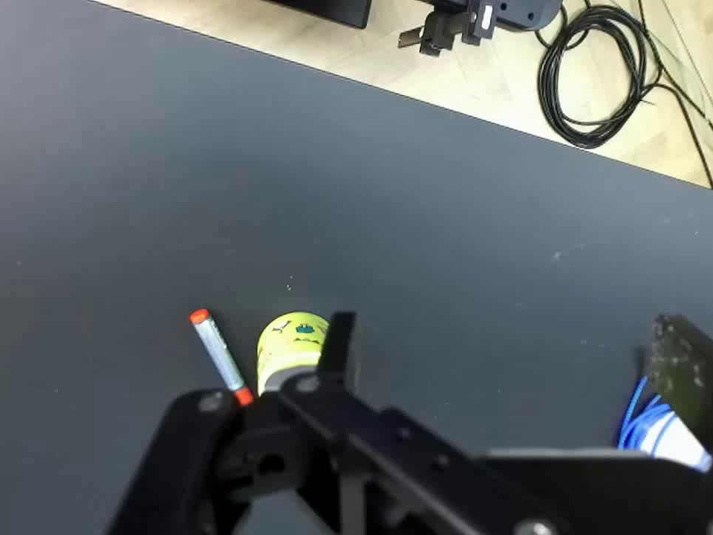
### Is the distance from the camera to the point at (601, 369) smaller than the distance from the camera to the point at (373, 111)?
no

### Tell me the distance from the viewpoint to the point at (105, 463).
approx. 23.3 in

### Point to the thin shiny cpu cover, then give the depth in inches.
I can't tell, because I don't see any thin shiny cpu cover.

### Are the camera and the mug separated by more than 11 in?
yes

